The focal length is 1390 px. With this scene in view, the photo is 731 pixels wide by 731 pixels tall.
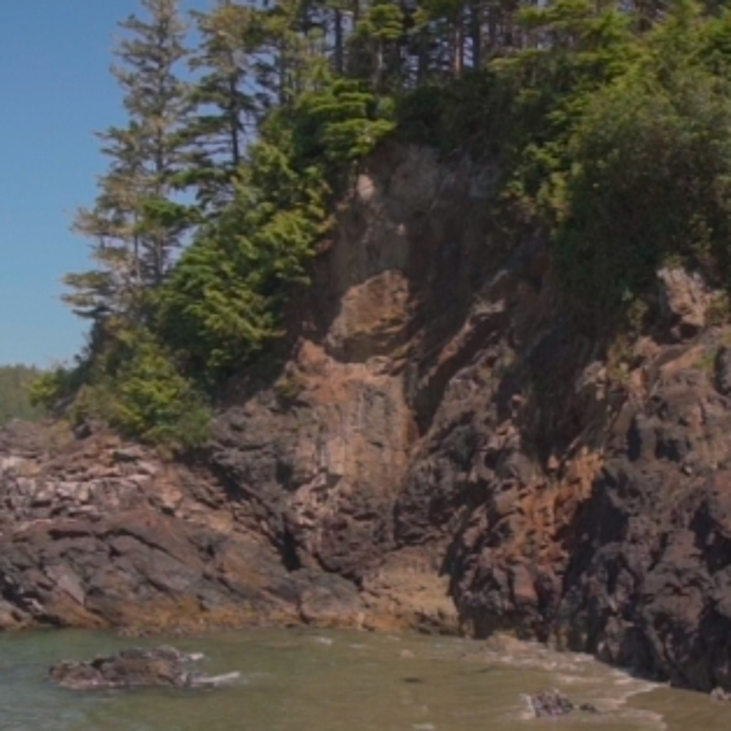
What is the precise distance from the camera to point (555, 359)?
93.5ft

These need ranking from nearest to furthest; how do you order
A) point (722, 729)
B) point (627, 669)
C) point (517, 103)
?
point (722, 729), point (627, 669), point (517, 103)

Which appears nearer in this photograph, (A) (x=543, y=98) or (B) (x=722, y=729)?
(B) (x=722, y=729)

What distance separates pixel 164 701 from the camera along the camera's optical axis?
20862 millimetres

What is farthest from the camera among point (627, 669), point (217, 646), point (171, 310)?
point (171, 310)

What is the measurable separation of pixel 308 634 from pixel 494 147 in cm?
1226

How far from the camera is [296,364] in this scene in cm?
3468

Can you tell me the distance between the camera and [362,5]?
36.7 meters

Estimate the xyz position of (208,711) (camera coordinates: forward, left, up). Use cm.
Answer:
(1986, 226, -495)

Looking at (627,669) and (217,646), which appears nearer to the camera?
(627,669)

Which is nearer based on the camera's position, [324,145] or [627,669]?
[627,669]

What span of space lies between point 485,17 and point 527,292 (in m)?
8.65

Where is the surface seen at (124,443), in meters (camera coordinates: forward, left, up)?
(34.98, 5.93, -1.96)

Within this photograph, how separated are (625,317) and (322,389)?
9.45m

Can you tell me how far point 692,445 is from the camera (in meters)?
23.0

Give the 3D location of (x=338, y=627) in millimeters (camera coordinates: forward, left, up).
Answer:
(29590, 582, -5604)

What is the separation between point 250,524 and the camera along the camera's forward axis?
33317 mm

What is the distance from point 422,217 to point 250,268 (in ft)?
15.9

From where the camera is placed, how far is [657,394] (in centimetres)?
2430

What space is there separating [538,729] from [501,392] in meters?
13.1

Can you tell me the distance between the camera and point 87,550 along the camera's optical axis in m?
31.4

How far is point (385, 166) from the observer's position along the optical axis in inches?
1358

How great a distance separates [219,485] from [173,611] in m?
4.65
